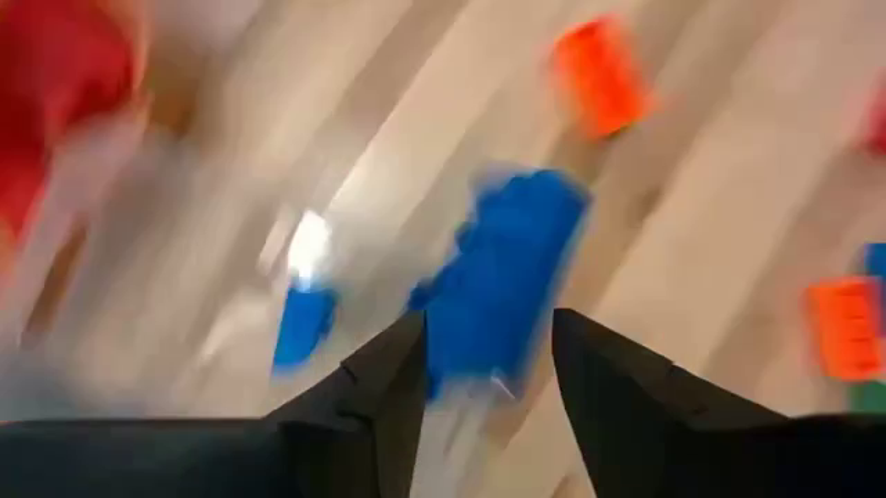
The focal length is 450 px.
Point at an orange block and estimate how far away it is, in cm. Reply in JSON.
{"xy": [845, 298], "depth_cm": 29.2}
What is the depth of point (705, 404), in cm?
6.1
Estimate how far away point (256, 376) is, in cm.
25.8
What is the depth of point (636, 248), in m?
0.293
